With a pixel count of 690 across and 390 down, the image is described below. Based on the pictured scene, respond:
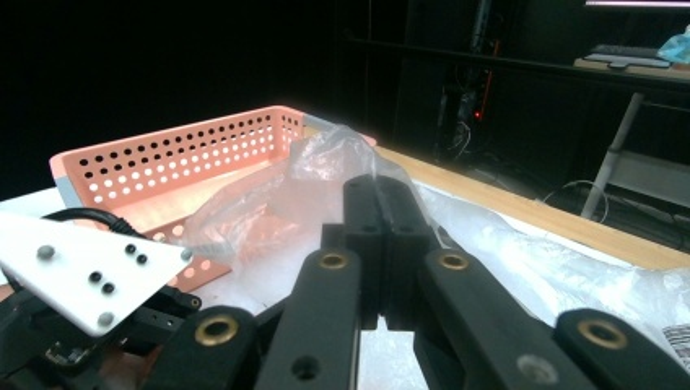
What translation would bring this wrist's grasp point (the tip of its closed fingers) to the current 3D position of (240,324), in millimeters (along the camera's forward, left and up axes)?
(-56, 26, -14)

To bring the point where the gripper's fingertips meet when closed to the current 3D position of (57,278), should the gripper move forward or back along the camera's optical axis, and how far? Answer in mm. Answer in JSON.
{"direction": "forward", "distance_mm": 37}

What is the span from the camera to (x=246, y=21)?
1.264m

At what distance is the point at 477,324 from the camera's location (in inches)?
2.16

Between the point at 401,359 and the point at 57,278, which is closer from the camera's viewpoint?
the point at 57,278

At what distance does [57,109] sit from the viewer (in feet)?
3.018

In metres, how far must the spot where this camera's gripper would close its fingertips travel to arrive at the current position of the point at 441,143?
1.940

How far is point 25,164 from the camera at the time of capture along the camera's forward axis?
909mm

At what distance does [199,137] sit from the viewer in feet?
1.545

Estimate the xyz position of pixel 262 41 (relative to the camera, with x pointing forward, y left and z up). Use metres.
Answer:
(1.339, 0.309, 0.583)

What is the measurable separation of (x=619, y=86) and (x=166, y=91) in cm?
125.4

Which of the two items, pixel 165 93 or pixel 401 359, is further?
pixel 165 93

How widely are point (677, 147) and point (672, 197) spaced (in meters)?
0.185

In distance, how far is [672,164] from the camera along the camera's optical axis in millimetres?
1269

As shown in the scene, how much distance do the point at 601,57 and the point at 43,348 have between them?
4.395 feet

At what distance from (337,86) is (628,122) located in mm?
1108

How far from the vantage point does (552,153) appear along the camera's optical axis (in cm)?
166.4

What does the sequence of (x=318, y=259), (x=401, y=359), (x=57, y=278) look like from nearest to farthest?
(x=318, y=259)
(x=57, y=278)
(x=401, y=359)

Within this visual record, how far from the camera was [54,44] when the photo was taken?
0.877 m

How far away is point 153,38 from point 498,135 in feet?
5.430

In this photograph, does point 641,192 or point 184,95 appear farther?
point 641,192

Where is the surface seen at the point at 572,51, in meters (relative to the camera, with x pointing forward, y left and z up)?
(1.607, -1.042, 0.659)

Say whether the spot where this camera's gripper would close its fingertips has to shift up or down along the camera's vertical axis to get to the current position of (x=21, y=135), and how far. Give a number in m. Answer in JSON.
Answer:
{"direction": "up", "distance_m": 0.156}

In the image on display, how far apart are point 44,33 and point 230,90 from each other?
541mm

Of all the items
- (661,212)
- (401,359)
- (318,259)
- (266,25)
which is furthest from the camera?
(661,212)

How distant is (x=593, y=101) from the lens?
1458mm

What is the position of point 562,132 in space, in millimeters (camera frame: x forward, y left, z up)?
(1601, -992, 284)
